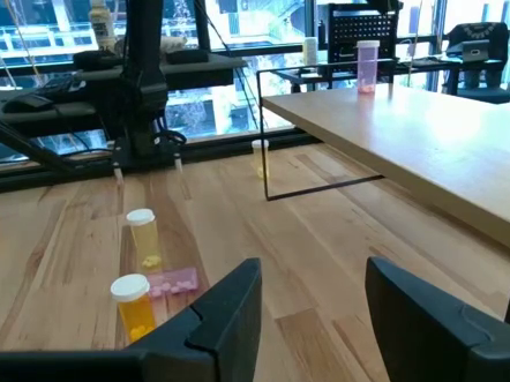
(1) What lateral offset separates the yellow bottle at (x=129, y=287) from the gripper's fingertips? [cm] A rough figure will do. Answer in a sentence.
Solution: With respect to the gripper tips, the lateral displacement of the yellow bottle at (x=129, y=287) is 12 cm left.
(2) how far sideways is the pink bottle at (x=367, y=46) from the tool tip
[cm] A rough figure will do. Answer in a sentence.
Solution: In the left-right direction, the pink bottle at (x=367, y=46) is displaced from the claw by 9 cm right.
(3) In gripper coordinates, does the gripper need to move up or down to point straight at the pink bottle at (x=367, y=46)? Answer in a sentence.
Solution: In the tool frame, pointing straight at the pink bottle at (x=367, y=46) requires the gripper to move up.
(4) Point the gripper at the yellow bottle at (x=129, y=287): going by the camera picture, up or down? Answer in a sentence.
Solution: For pointing at the yellow bottle at (x=129, y=287), the required shift in the wrist image is down.
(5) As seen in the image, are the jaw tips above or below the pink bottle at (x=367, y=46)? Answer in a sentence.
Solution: The jaw tips appear below the pink bottle at (x=367, y=46) in the image.
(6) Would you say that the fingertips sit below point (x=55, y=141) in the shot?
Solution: Yes.
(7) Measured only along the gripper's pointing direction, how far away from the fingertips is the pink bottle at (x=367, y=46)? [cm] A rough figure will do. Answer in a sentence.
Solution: Along the gripper's pointing direction, the pink bottle at (x=367, y=46) lies ahead of the fingertips by 39 cm.
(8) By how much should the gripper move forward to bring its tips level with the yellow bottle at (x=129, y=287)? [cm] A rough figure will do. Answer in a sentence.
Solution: Moving straight along its axis, the tool tip reaches the level of the yellow bottle at (x=129, y=287) after 14 cm.
